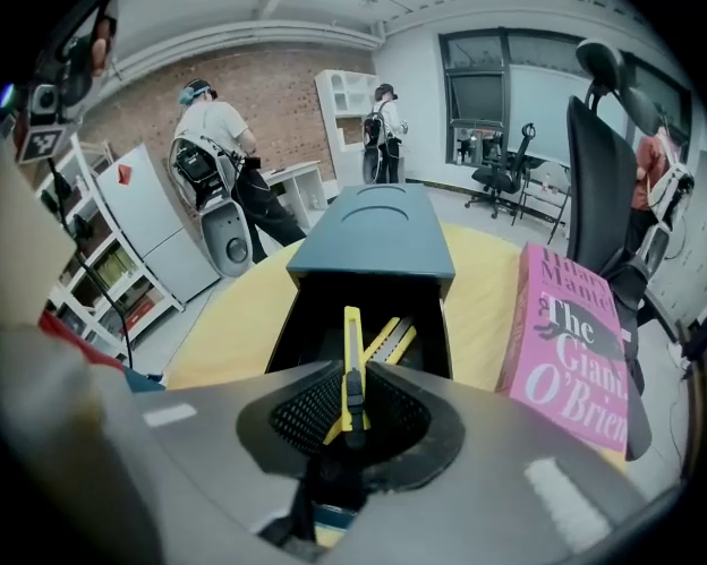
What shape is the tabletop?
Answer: Round
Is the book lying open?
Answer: No, it's closed.
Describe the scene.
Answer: A gripper holds a yellow utility knife at an open grey-blue box on a yellow table, with a pink book standing to the right. Behind it is a room with a brick wall, white shelves, a fridge and office chairs. Several people wearing backpack-like gear are standing around the room.
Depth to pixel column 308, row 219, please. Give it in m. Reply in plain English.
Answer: 2.08 m or so.
